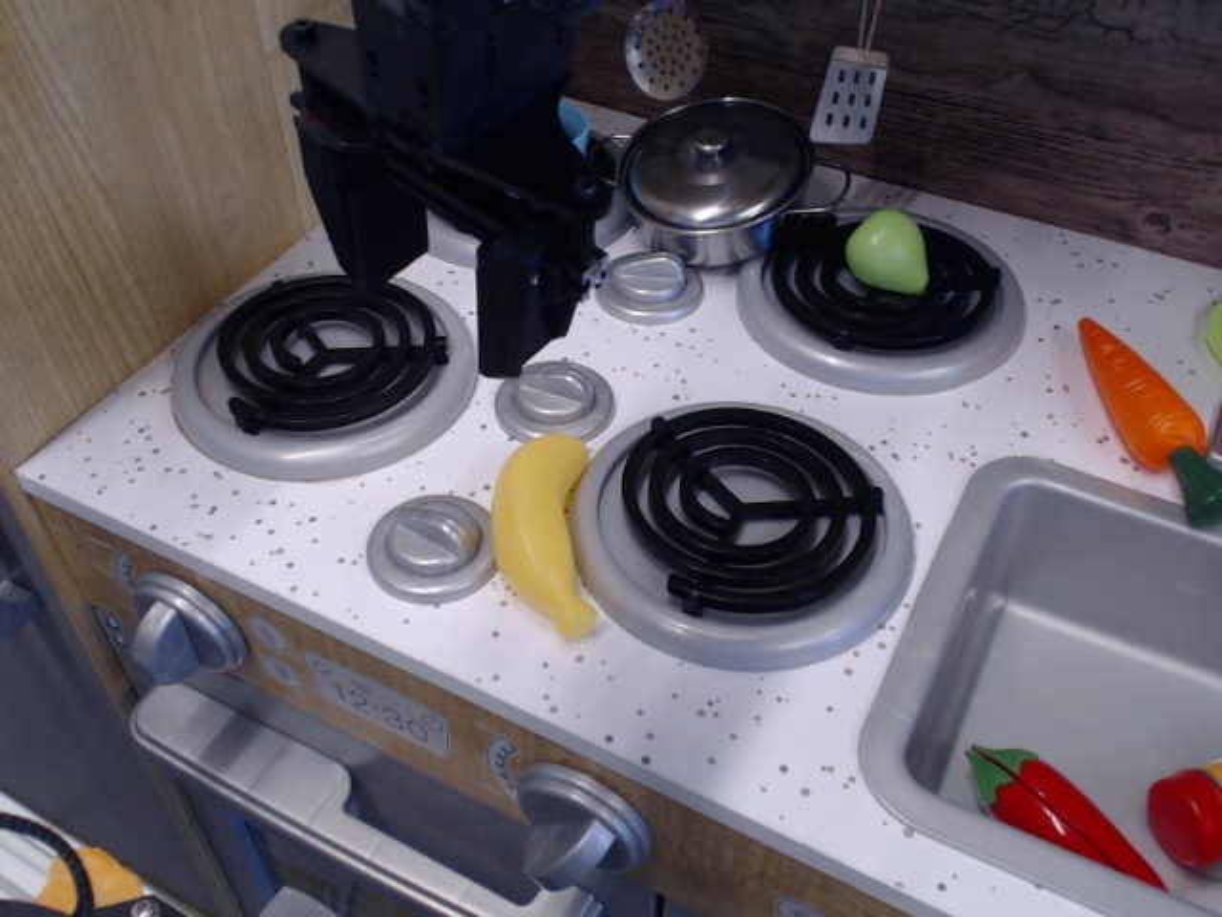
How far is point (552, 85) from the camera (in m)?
0.283
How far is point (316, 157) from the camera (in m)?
0.297
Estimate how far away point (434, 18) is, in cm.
24.0
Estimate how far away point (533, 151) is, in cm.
26.8
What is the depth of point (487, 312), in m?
0.288
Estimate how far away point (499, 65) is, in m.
0.263
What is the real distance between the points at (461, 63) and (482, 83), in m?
0.010
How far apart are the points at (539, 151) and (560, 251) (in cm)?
2.3
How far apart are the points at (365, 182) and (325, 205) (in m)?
0.012
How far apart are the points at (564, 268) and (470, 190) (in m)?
0.035
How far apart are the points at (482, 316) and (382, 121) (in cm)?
5.2
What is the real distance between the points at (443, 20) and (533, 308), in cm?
7.1
